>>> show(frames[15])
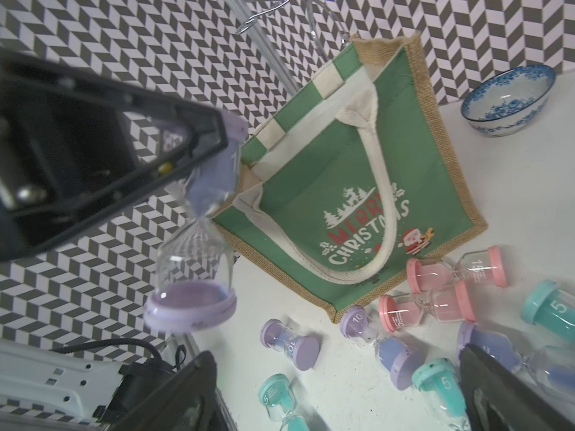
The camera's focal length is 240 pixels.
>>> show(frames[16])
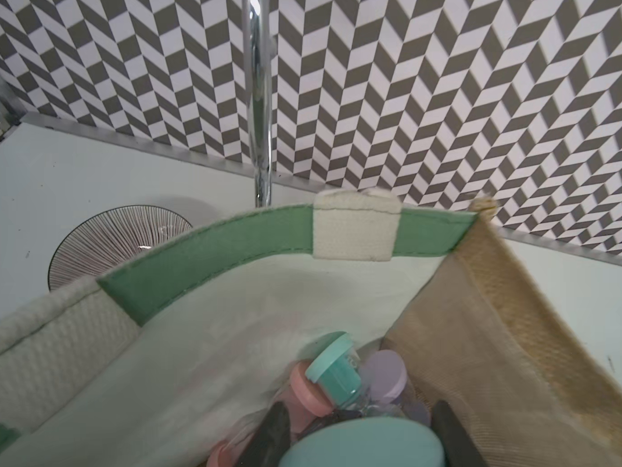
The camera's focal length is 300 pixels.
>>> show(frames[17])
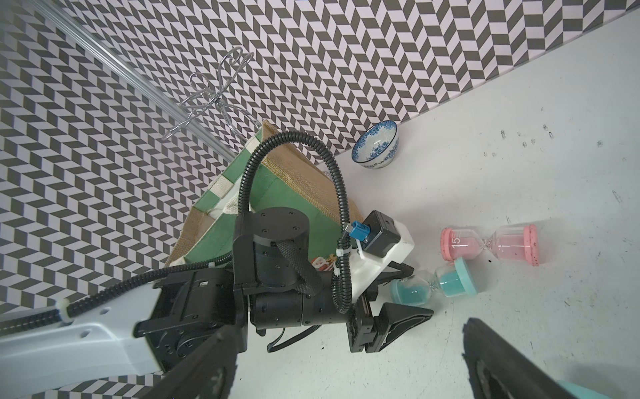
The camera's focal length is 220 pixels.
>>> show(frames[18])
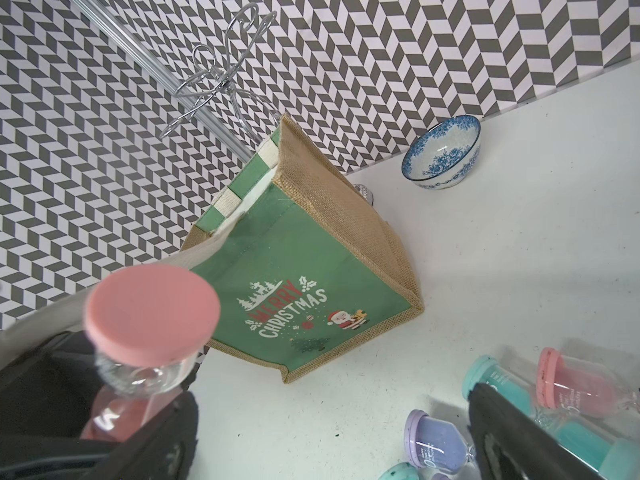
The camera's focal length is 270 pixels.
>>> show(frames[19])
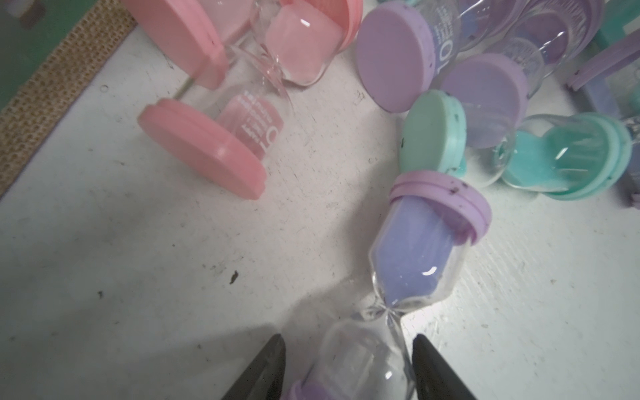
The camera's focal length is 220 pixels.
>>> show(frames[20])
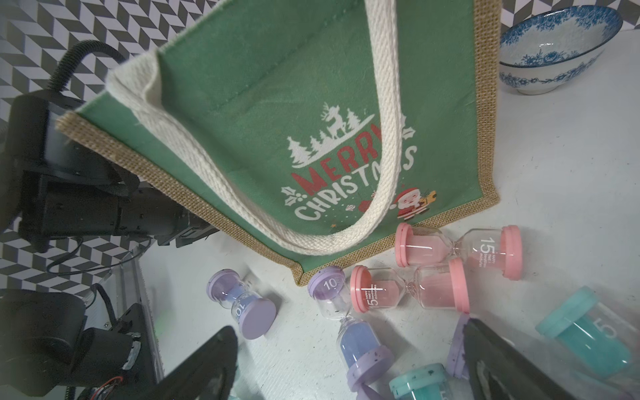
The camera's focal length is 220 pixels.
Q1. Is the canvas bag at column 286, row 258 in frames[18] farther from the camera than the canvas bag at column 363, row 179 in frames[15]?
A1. Yep

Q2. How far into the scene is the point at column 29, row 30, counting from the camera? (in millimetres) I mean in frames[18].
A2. 558

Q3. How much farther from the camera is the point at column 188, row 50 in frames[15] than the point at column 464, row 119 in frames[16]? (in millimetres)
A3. 323

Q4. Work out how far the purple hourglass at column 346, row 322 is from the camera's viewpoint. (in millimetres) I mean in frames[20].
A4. 219

